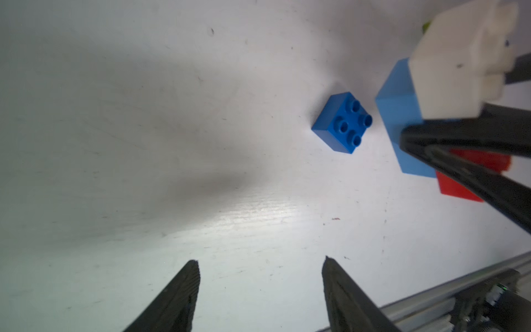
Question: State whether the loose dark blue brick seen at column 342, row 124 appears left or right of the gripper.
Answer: Right

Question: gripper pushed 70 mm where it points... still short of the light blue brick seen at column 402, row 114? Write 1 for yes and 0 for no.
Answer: 0

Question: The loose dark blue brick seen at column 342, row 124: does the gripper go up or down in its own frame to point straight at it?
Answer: Up

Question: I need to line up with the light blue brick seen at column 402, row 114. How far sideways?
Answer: 77 mm right

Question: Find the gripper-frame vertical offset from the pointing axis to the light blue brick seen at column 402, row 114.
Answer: 65 mm up

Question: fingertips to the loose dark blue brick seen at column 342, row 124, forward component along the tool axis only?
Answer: 68 mm

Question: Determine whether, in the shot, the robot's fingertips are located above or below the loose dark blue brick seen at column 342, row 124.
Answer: Below

